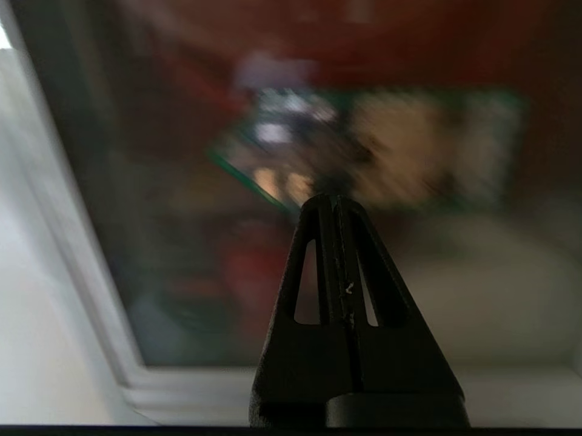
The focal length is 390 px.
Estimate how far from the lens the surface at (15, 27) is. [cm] 32.4
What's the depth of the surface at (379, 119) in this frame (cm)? 33.5
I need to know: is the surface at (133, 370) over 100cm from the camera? No
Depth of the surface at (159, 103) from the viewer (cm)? 34.9
